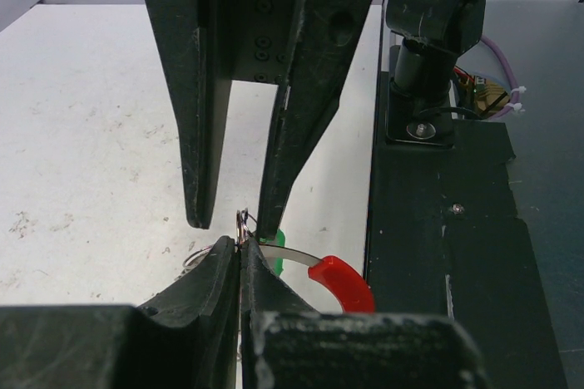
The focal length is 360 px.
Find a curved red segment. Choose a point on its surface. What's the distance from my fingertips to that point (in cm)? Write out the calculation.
Where the fingertips would meet: at (239, 244), depth ≈ 14.9 cm
Curved red segment: at (333, 273), depth ≈ 16.4 cm
Forward = object depth − fingertip depth = 16.4 − 14.9 = 1.5 cm
Right of the fingertips ≈ 4.2 cm
Down from the fingertips ≈ 1.5 cm
Distance = √(forward² + right² + down²) = √(1.5² + 4.2² + 1.5²) = 4.7 cm
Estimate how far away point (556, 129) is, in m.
0.389
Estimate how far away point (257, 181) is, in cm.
38.4
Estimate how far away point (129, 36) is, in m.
0.622
